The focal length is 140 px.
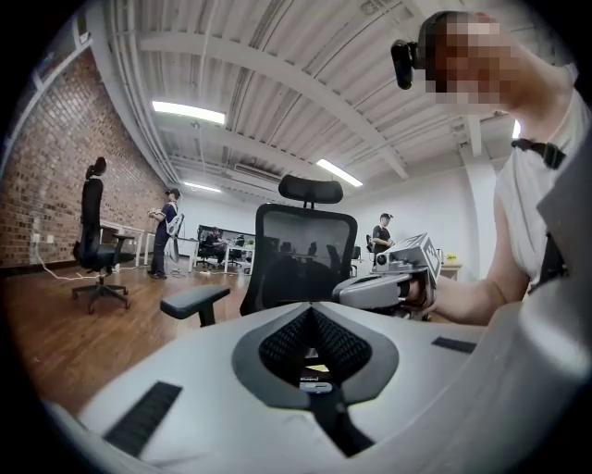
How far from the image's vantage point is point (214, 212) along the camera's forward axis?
4.02m

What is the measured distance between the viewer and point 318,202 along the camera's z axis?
775 mm

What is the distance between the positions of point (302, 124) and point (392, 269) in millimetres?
2764

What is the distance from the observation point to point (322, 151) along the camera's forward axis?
2.79m

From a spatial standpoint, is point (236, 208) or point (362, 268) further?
point (236, 208)

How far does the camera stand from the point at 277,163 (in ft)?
9.62

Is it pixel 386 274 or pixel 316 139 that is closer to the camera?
pixel 386 274

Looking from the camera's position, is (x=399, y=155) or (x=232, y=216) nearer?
(x=399, y=155)

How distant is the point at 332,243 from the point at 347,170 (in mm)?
3294

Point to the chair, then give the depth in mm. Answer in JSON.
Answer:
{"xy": [304, 250], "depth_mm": 642}

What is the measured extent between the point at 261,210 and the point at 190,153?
3923mm

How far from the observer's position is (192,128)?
179.1 centimetres

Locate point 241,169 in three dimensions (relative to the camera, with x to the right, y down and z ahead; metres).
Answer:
(-1.614, -1.583, 3.156)

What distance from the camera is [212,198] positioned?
4004 mm

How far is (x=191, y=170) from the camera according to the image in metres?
3.05

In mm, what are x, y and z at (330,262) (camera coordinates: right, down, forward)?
(112, 136, 634)

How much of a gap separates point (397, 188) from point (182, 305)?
3823mm

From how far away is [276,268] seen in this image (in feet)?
1.91
